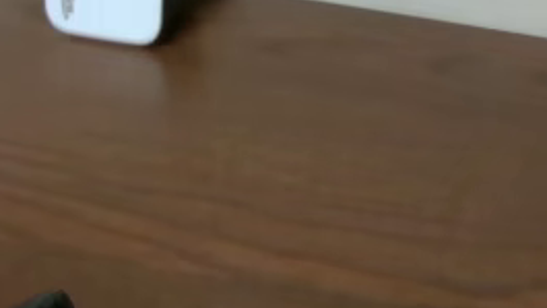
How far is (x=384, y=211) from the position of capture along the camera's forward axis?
0.369 metres

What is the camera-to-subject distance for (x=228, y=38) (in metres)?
0.531

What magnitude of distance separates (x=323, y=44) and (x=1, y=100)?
22.4cm

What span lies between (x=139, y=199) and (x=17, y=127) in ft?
0.330

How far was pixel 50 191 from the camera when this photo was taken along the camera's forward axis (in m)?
0.381

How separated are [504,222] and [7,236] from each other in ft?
0.827

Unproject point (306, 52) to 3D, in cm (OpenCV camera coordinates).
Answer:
(2.6, -7.7, 51.4)

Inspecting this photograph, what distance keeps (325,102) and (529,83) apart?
0.166 metres

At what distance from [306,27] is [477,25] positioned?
0.153m

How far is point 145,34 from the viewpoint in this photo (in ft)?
1.620

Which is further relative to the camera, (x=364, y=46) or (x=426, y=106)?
(x=364, y=46)

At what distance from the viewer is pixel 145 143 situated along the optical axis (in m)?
0.417

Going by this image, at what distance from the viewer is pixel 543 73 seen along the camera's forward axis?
0.506m

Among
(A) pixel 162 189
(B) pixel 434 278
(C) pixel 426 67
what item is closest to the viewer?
(B) pixel 434 278

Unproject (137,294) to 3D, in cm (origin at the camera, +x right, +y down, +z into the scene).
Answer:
(-5.8, 6.2, 32.3)

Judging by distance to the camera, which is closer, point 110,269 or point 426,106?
point 110,269

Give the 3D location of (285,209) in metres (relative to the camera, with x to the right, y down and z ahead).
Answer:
(0.008, 0.029, 0.370)

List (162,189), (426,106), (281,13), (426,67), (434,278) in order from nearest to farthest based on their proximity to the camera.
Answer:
(434,278), (162,189), (426,106), (426,67), (281,13)

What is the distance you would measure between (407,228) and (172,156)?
14.3 centimetres

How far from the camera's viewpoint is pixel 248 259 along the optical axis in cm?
34.0

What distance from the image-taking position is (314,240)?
1.150ft

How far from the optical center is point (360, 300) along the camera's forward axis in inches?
12.53
